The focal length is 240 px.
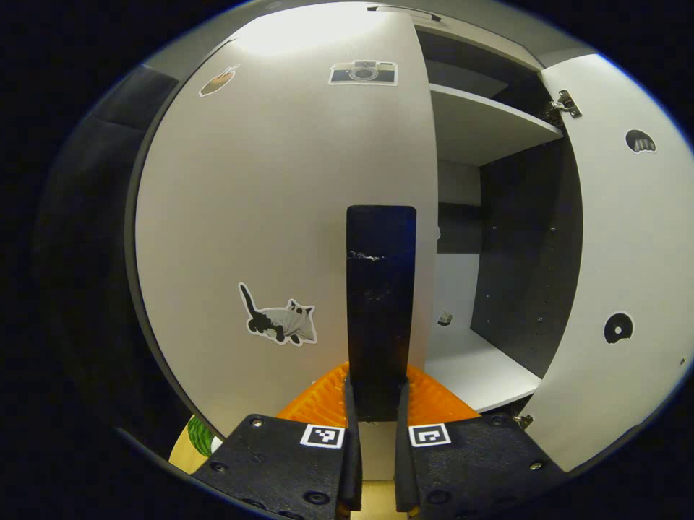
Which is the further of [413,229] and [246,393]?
[246,393]

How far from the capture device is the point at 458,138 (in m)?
0.30

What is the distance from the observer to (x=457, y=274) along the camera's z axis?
18.31 inches

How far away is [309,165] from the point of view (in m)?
0.13

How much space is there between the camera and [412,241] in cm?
8.9

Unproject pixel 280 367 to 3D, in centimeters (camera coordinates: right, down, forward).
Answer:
(-5.4, 9.3, 15.5)

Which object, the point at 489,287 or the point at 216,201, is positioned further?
the point at 489,287

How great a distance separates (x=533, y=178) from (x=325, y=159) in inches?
13.94

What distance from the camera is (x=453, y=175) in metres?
0.42

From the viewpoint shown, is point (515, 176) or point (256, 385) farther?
point (515, 176)

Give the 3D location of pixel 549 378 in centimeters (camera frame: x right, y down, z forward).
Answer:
(31.6, 21.8, 21.2)

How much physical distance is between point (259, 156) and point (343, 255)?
0.304ft

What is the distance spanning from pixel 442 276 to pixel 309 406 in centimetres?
44.5

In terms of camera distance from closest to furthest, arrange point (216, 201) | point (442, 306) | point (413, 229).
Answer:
point (413, 229)
point (216, 201)
point (442, 306)

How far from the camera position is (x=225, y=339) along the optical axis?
152mm

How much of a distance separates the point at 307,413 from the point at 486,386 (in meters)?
0.35

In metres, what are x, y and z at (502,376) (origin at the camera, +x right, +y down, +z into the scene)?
(0.263, 0.232, 0.284)

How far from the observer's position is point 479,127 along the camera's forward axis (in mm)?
241

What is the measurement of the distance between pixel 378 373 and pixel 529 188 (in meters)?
0.40

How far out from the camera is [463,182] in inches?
16.76

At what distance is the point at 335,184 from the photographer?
0.13 meters

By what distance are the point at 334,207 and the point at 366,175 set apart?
0.03 metres

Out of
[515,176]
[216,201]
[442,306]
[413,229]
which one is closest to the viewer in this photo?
[413,229]
